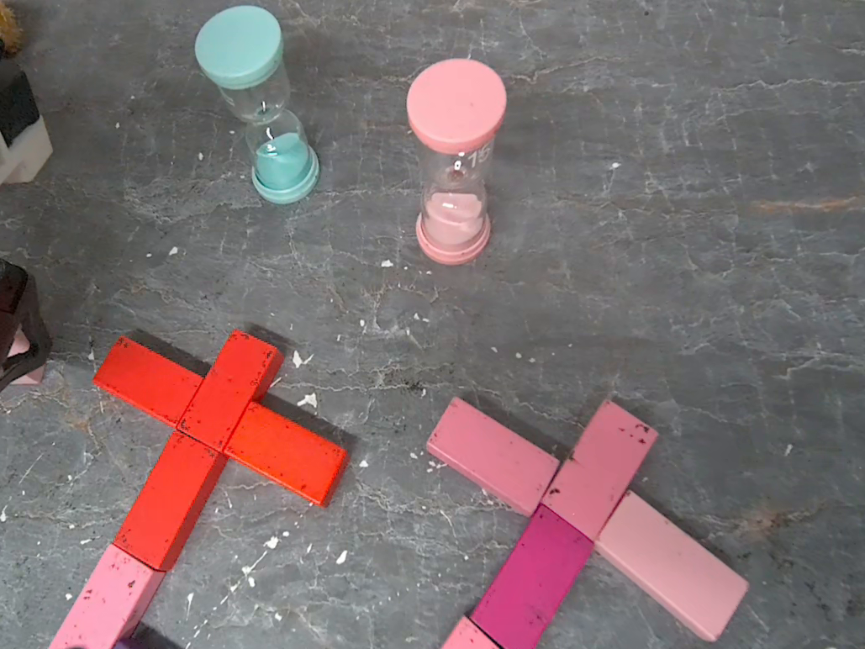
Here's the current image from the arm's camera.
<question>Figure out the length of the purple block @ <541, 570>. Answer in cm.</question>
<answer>It measures roughly 6.0 centimetres.</answer>
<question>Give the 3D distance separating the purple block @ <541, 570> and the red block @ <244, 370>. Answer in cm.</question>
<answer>About 17.8 centimetres, straight-line.</answer>
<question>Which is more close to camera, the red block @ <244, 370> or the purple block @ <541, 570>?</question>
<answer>Should be the purple block.</answer>
